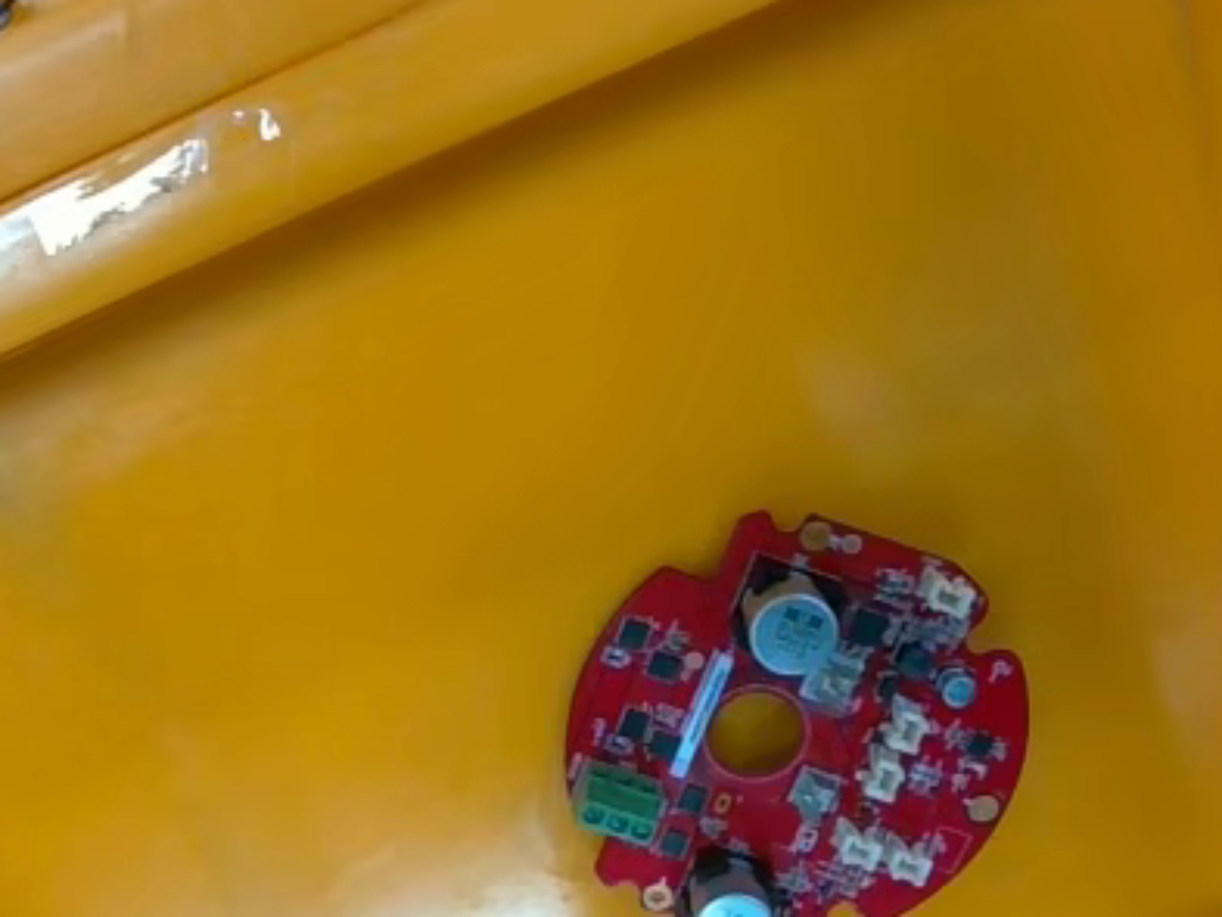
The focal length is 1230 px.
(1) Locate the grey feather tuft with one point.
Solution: Can't see any grey feather tuft
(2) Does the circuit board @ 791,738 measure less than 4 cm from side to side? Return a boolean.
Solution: False
